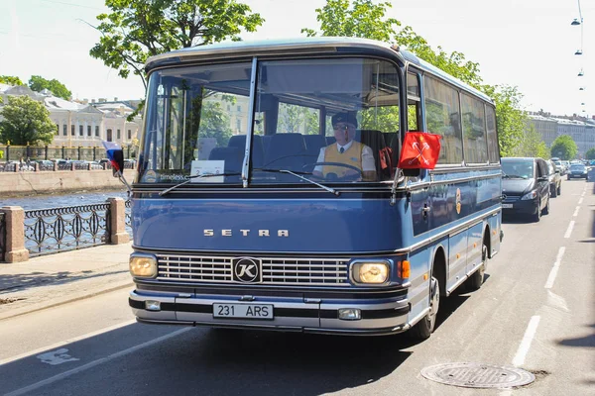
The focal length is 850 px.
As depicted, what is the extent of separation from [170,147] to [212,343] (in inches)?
86.6

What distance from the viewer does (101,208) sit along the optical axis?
779 inches

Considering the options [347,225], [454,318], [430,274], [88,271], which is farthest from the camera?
[88,271]

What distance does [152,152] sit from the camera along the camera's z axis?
24.8 ft

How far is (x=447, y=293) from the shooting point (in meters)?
9.05

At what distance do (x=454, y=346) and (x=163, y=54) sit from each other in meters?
3.93

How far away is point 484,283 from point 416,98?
583cm

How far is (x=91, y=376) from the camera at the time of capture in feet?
23.6

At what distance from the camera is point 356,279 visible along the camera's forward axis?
6.81 m

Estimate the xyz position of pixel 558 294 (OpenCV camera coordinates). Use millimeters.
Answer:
(3577, 1324, 11695)

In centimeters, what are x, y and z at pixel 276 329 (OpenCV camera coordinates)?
(-17, 107, 698)

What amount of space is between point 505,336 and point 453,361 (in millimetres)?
1390

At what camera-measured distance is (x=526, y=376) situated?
709cm

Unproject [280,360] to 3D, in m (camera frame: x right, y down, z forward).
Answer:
(-0.16, 1.48, 7.75)

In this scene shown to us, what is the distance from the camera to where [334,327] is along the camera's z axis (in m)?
6.82

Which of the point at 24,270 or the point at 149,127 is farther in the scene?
the point at 24,270

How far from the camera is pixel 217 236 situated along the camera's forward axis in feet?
23.5

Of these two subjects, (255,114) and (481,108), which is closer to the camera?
(255,114)

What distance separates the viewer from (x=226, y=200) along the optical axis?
7113 mm

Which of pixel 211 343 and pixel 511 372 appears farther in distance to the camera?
pixel 211 343

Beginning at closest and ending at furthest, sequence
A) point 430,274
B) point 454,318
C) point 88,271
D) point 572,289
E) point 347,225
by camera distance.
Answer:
point 347,225 < point 430,274 < point 454,318 < point 572,289 < point 88,271

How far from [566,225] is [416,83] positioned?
18692 millimetres

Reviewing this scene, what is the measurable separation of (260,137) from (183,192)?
83cm
